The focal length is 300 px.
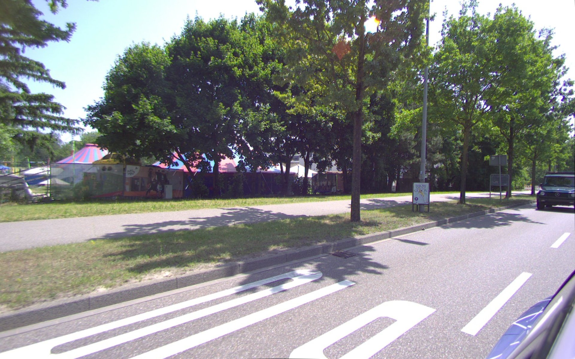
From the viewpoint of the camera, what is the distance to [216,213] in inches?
381

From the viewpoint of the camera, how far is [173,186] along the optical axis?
18813mm

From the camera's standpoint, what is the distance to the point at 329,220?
9.14m

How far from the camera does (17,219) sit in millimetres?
7469

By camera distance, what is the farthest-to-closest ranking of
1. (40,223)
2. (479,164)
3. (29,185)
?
(479,164) → (29,185) → (40,223)

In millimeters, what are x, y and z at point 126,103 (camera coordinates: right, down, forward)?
(-8505, -3776, 16108)

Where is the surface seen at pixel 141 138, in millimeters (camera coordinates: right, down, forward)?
(-7438, -1892, 15530)

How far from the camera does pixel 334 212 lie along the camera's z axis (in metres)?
10.7

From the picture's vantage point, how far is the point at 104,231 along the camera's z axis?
6.62 metres

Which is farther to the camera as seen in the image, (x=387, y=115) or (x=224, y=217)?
(x=387, y=115)

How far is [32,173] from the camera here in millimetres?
13753

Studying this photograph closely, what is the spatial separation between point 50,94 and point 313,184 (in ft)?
63.7

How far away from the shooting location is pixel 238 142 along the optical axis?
54.6ft

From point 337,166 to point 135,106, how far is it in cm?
1360

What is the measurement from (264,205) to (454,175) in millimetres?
37045

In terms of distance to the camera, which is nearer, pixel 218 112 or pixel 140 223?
pixel 140 223

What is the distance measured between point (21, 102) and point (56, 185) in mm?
3894

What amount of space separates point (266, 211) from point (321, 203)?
3.76 meters

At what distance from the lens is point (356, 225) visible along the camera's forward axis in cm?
843

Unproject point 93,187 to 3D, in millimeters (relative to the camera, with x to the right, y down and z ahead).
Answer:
(-10137, 568, 15853)

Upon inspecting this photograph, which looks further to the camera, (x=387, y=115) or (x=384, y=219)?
(x=387, y=115)

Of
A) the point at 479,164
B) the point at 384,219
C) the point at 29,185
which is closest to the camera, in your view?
the point at 384,219

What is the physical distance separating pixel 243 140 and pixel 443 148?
29892 millimetres
